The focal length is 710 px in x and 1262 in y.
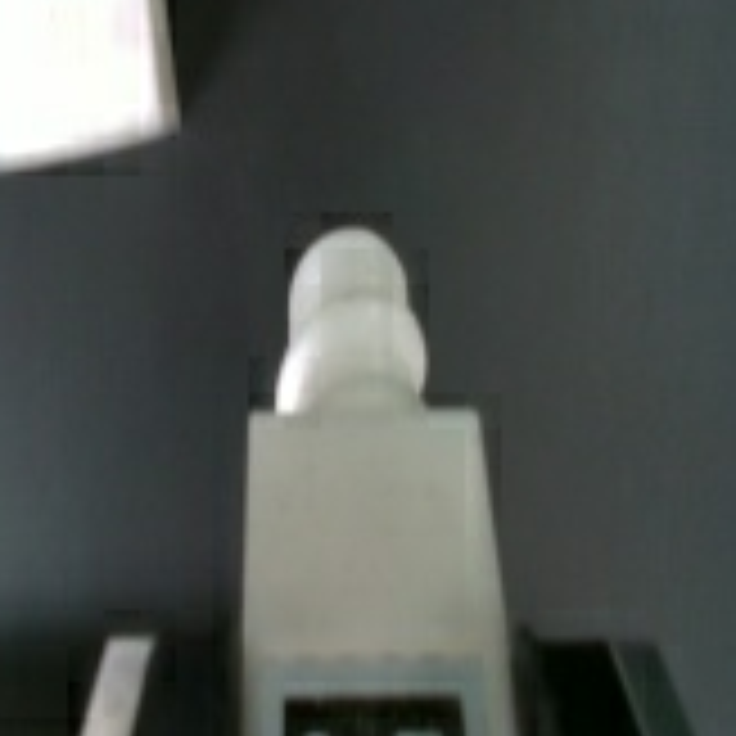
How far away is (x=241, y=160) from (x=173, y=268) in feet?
0.070

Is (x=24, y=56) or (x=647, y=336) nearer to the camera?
(x=24, y=56)

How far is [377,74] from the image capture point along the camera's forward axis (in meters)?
0.167

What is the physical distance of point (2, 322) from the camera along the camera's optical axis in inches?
6.39

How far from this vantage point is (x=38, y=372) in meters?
0.165

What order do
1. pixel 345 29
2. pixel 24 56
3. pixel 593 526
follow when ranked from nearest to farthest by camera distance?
1. pixel 24 56
2. pixel 345 29
3. pixel 593 526

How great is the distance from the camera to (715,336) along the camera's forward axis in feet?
0.618

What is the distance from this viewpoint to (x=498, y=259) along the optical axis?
0.576 feet

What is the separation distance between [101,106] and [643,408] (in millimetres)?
137

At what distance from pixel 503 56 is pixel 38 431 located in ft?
0.397

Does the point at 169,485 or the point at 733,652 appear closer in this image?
the point at 169,485

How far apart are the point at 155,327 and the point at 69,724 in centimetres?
6.0

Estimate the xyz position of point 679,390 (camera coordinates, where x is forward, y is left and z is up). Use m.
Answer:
(0.188, -0.079, -0.003)

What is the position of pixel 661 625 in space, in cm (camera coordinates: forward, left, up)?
(19.6, -7.7, -3.8)

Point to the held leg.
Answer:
(377, 539)

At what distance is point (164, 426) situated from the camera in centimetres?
16.9

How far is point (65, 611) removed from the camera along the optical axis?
0.562ft

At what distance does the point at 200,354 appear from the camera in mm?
167
